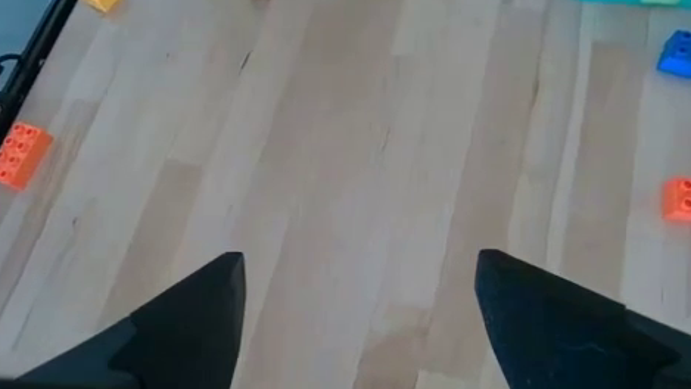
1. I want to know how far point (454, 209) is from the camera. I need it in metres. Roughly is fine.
0.44
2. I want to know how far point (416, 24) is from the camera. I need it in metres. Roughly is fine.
0.50
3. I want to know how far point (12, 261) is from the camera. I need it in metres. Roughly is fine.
0.44
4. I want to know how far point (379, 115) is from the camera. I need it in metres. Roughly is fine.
0.47
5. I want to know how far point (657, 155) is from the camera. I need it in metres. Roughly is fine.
0.44
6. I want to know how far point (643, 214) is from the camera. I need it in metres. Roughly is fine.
0.42
